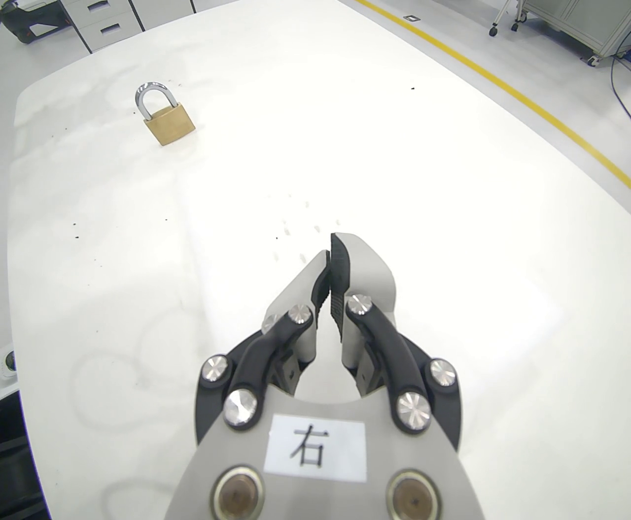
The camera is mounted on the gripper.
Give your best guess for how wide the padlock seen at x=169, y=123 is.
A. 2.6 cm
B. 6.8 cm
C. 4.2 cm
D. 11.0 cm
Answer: C
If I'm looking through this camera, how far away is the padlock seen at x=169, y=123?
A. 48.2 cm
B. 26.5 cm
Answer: B
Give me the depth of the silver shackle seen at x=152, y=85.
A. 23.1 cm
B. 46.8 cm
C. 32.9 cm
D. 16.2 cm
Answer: A
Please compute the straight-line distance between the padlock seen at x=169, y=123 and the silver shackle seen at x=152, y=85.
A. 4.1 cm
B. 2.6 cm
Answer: A
